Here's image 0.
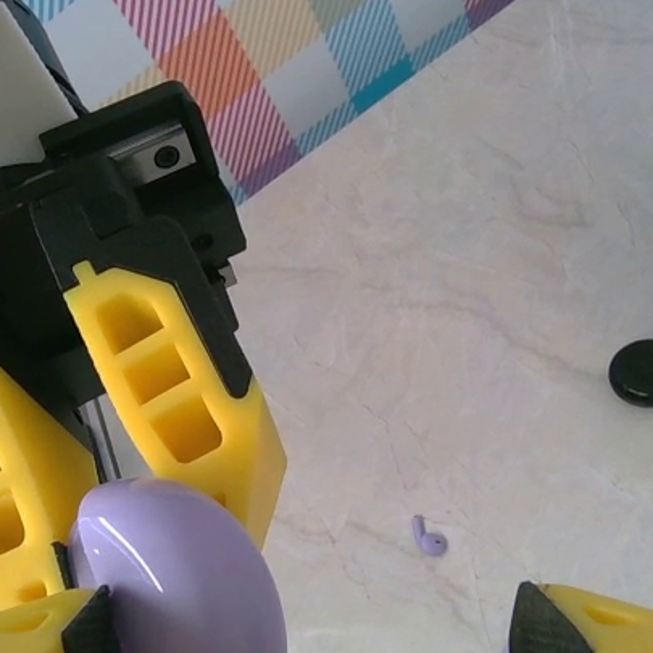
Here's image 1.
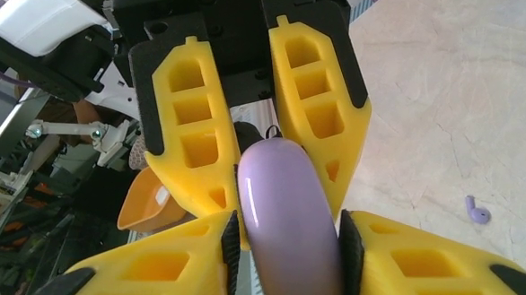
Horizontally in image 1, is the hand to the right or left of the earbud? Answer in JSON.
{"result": "left"}

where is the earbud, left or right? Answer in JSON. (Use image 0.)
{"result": "right"}

